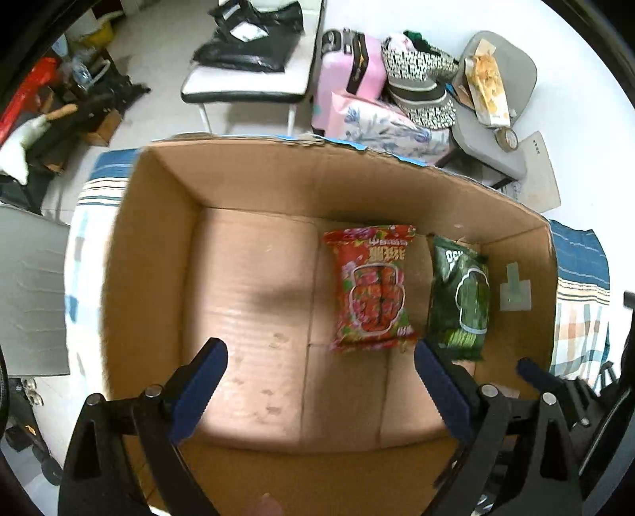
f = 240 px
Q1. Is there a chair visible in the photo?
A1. Yes, there is a chair visible in the background.

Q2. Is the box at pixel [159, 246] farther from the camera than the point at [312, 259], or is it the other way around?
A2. point at [312, 259]

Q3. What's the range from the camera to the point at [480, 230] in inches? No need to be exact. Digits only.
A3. 8

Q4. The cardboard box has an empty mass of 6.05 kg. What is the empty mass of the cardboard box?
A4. The empty mass of the cardboard box is 6.05 kg.

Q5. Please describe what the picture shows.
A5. The picture shows an open cardboard box containing a red packet and a green packet, with black gripper jaws in the foreground and chairs, luggage and other belongings in the background.

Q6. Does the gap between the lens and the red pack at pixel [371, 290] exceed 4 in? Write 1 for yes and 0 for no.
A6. 1

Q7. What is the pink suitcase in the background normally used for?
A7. It is normally used for carrying clothes and personal belongings when travelling.

